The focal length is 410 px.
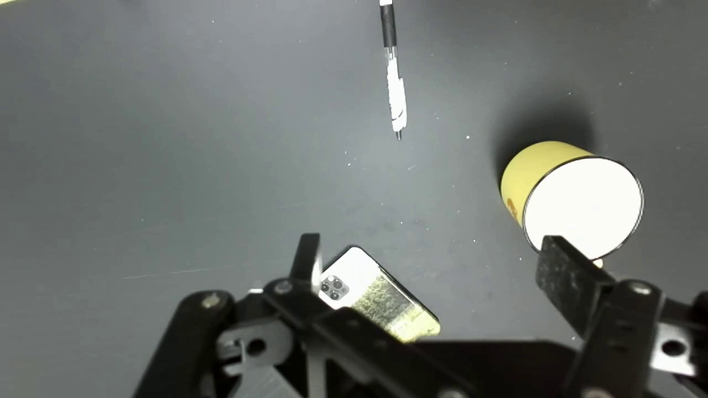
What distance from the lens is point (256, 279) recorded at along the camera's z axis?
1.553 ft

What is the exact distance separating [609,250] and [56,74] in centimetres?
53.5

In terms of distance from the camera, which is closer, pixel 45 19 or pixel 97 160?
pixel 45 19

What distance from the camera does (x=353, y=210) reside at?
1.432ft

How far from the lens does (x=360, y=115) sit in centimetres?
39.8

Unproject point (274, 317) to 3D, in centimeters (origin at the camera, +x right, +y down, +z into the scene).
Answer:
(-2.2, 3.1, 10.9)

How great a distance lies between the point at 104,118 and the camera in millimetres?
409

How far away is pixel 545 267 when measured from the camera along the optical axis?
0.511 ft

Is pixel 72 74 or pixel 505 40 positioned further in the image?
pixel 72 74

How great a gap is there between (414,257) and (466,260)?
58 mm

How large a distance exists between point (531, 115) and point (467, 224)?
0.127 meters

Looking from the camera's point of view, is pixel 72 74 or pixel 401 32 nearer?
pixel 401 32

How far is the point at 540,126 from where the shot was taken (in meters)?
0.396

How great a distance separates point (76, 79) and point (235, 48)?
0.533 feet

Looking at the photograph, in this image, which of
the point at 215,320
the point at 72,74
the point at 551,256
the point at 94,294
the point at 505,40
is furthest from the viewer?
the point at 94,294

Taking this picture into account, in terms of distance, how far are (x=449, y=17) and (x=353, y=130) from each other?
134mm

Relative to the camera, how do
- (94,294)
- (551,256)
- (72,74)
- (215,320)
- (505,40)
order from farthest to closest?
(94,294), (72,74), (505,40), (551,256), (215,320)

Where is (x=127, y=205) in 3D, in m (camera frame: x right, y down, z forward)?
(-0.250, 0.004, 0.444)

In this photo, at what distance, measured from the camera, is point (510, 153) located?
40.7 centimetres

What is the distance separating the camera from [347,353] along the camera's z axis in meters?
0.083

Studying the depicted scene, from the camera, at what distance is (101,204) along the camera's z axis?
444 millimetres

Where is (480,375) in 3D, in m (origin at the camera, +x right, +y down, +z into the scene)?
(0.026, 0.036, 0.085)

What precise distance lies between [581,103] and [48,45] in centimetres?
50.9
